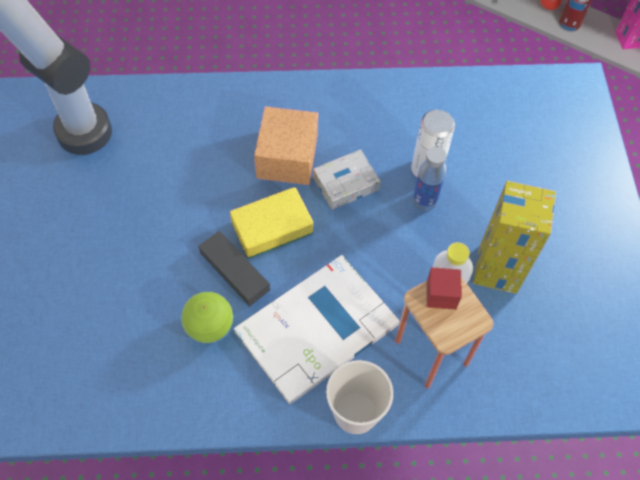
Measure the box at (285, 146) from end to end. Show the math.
True span ≈ 12.0 cm
Endpoints: (281, 181), (290, 110)
Span in pixels = √((290 − 281)² + (181 − 110)²) = 72 px
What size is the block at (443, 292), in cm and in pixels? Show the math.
True span ≈ 5.3 cm
Endpoints: (443, 308), (445, 268)
Span in pixels = √((445 − 443)² + (308 − 268)²) = 40 px
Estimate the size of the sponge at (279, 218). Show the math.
True span ≈ 11.8 cm
Endpoints: (237, 235), (306, 209)
Span in pixels = √((306 − 237)² + (235 − 209)²) = 74 px
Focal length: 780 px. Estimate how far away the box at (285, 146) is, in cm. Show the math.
Distance = focal length × true span ÷ span in pixels = 780 × 12.0 ÷ 72 = 130.0 cm
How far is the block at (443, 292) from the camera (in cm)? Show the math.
Distance = focal length × true span ÷ span in pixels = 780 × 5.3 ÷ 40 = 103.3 cm
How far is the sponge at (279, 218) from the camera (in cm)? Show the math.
Distance = focal length × true span ÷ span in pixels = 780 × 11.8 ÷ 74 = 124.4 cm
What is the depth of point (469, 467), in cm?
172.8
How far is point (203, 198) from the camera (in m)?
1.299
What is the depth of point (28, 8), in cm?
106.5
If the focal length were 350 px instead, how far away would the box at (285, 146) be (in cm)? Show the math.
Distance = focal length × true span ÷ span in pixels = 350 × 12.0 ÷ 72 = 58.3 cm
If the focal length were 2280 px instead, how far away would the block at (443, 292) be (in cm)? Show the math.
Distance = focal length × true span ÷ span in pixels = 2280 × 5.3 ÷ 40 = 302.1 cm
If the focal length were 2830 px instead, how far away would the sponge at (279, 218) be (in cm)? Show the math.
Distance = focal length × true span ÷ span in pixels = 2830 × 11.8 ÷ 74 = 451.3 cm
